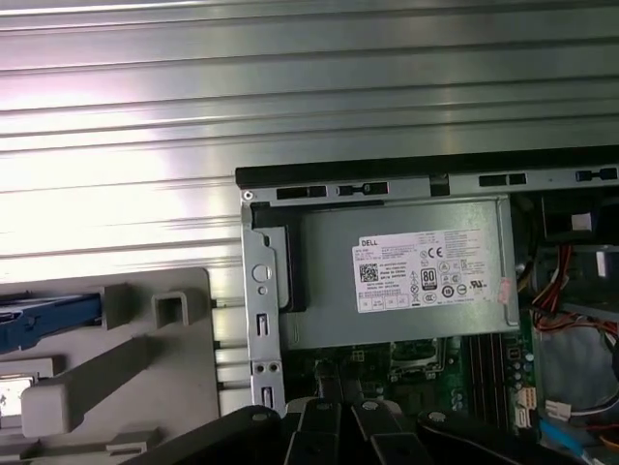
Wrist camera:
Operator: Can you tell how far the spot at pixel (x=152, y=404) is from the camera?
A: 60.7 centimetres
B: 35.9 centimetres
Robot: B
Operator: I need the actual distance from the spot at pixel (x=336, y=233) to the spot at pixel (x=152, y=404), not the on-screen one.
A: 27.0 centimetres
B: 12.5 centimetres
Robot: A
Operator: Tell me how far into the scene the spot at pixel (x=26, y=342) sits, measured from the camera.
A: 11.2 centimetres
B: 23.6 centimetres
Robot: B
Operator: What is the distance between the camera and the spot at pixel (x=403, y=246)?
A: 21.7 centimetres
B: 11.4 centimetres
Robot: A
Operator: Determine whether the spot at pixel (x=528, y=222) or the spot at pixel (x=336, y=233) is closer to the camera.
A: the spot at pixel (x=336, y=233)
B: the spot at pixel (x=528, y=222)
Robot: A
